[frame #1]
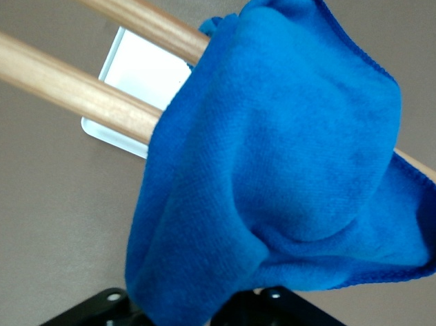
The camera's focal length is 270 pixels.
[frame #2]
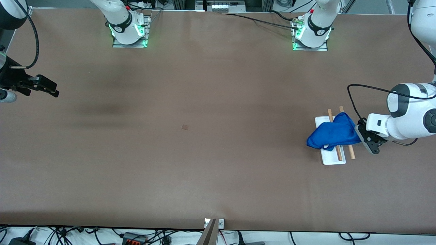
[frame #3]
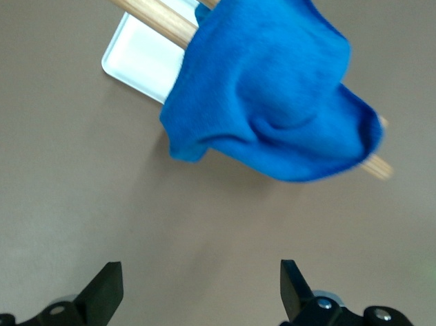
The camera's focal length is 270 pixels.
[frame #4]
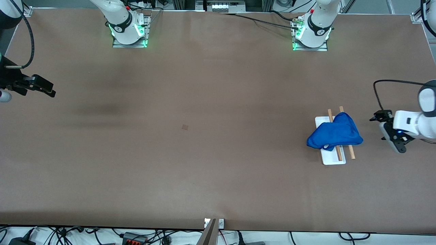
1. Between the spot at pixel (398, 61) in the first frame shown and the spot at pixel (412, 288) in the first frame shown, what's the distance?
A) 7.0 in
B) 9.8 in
B)
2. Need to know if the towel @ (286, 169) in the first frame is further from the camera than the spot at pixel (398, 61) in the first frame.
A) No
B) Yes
A)
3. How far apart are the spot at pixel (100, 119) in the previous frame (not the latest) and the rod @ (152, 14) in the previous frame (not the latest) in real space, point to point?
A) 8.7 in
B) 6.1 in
B)
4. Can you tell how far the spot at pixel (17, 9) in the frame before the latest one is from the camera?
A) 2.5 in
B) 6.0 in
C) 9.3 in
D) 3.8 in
C)
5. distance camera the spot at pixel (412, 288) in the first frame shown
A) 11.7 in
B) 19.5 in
A)
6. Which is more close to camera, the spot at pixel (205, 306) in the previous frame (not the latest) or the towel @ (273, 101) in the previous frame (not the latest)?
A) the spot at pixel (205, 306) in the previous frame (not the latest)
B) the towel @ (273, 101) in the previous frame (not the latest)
B)
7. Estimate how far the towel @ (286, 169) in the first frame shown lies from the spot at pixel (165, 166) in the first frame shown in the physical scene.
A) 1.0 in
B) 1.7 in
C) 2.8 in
B)
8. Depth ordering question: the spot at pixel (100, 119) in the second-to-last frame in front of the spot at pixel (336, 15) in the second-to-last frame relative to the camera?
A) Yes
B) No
A)
